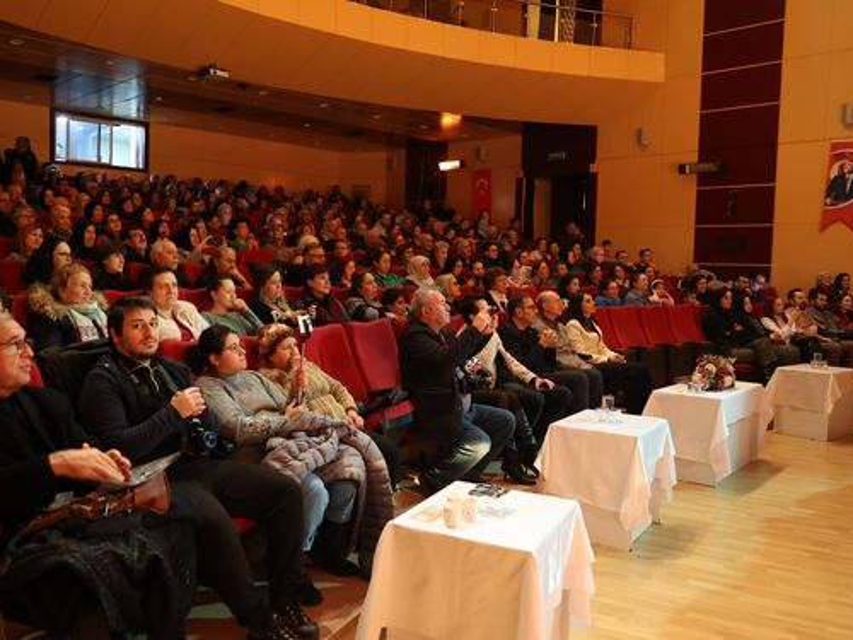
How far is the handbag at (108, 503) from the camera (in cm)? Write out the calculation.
Edge pixels: (28, 531), (168, 486)
Real size ~ 35.2 cm
Size in the image = sqrt((168 - 28)**2 + (531 - 486)**2) = 147 px
Focal length ~ 780 px
Distance = focal length * real size / size in the image = 780 * 35.2 / 147 = 186.8 cm
